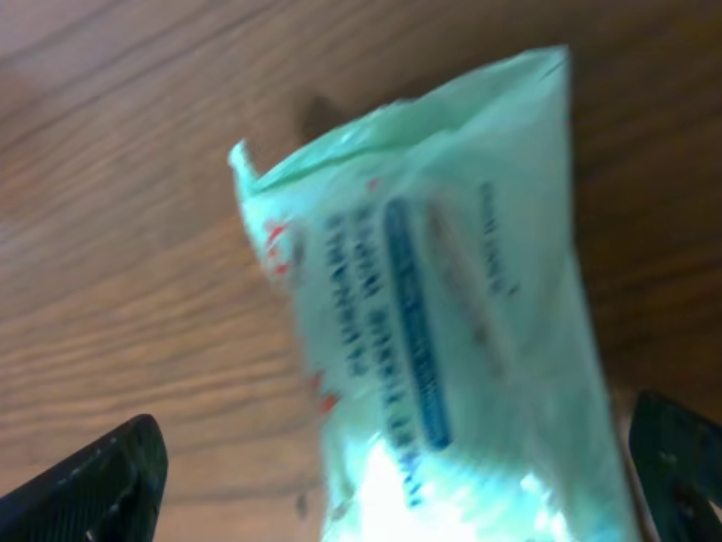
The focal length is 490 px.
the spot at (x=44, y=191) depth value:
20.1 centimetres
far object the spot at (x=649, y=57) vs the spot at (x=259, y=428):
The spot at (x=259, y=428)
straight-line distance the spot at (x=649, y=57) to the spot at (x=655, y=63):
0.2 centimetres
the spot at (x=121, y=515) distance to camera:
8.6 centimetres
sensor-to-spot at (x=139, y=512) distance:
9.0 centimetres
